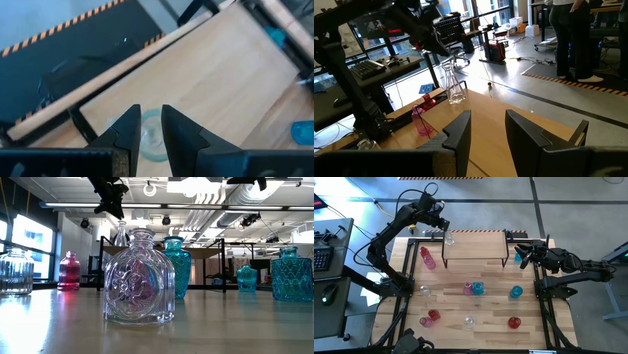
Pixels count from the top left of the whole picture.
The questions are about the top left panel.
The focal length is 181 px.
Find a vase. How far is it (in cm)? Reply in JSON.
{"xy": [153, 138], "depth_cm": 25.3}
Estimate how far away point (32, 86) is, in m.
1.140
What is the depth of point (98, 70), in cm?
79.7
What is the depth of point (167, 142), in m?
0.091
